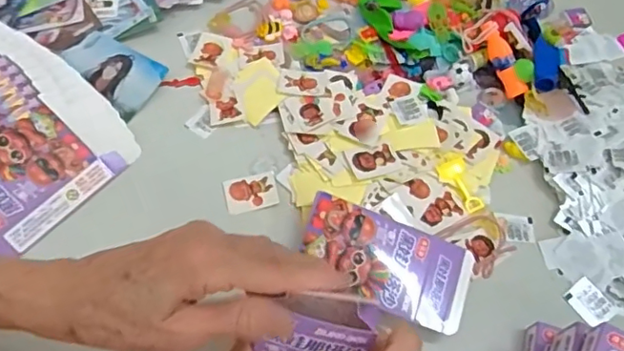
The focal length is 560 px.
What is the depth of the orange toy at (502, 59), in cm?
49.8
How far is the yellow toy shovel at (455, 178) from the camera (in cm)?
44.8
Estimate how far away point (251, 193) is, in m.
0.44
